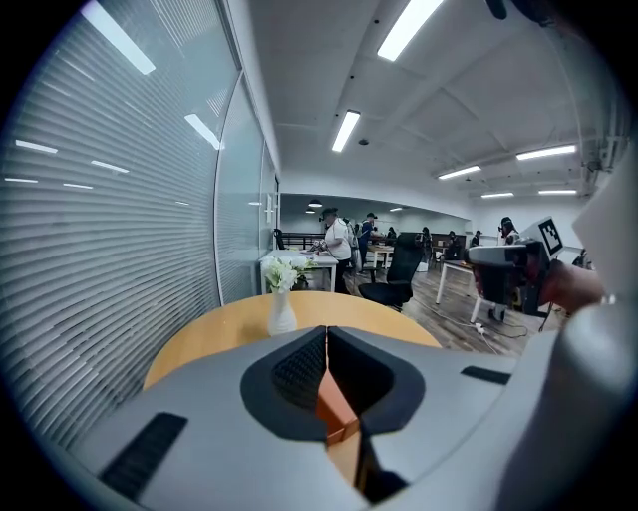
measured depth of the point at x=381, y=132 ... 2.88 meters
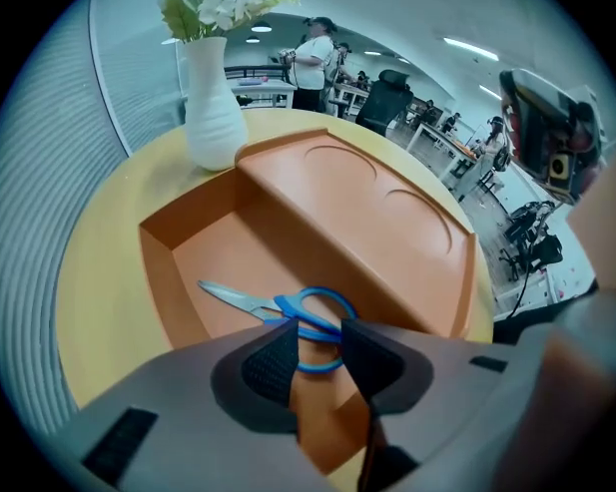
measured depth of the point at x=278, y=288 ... 0.14 meters
